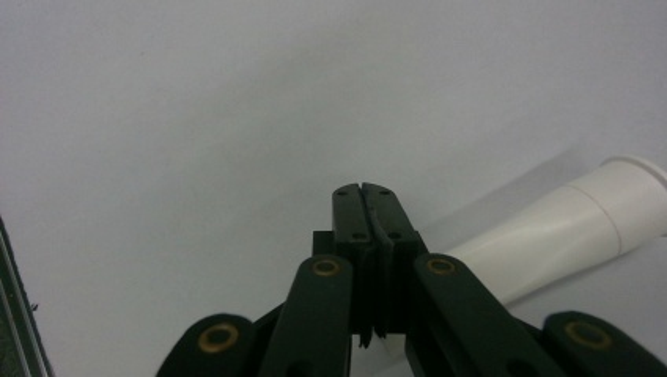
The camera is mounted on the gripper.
**the camera and pixel [460, 29] more than 8 cm apart?**
Yes

**Would you say pixel [430, 280] is behind pixel [81, 269], depth-wise, from the camera's view?**
No

**Please estimate how far pixel [460, 29] lies from pixel [81, 269]. (Unit: cm) Digits only.**
18.4

**From the camera, how far is pixel [66, 297] in cm? Digits only.**
13.8

**Estimate depth: pixel [502, 69]. (Unit: cm) Digits only.**
13.2

